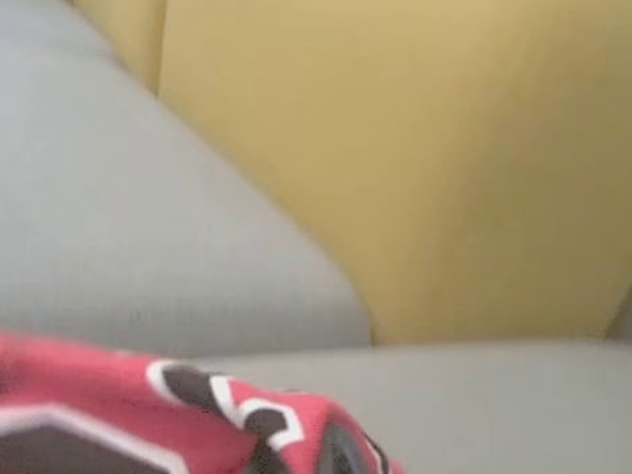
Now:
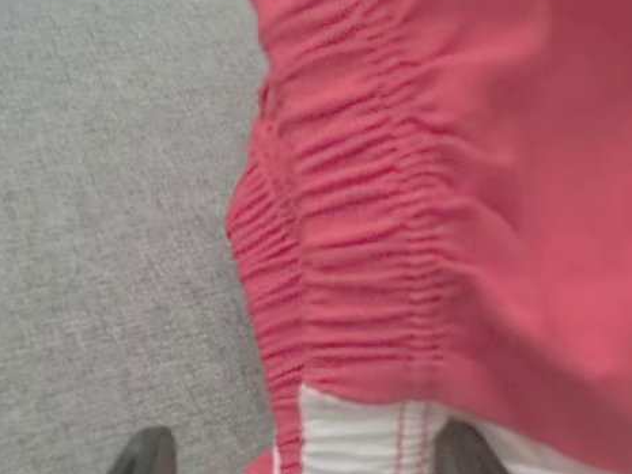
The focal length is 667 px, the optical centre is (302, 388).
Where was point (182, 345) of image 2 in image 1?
out of view
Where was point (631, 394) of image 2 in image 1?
out of view
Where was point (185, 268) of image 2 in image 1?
out of view
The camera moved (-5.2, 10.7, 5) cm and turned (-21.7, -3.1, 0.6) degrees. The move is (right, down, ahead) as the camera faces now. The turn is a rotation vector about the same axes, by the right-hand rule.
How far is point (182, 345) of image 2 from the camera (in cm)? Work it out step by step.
Match in image 1: out of view, so can't triangulate
Estimated depth ~ 13.6 cm
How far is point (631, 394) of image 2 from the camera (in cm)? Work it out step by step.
Match in image 1: out of view, so can't triangulate
Estimated depth ~ 9.7 cm
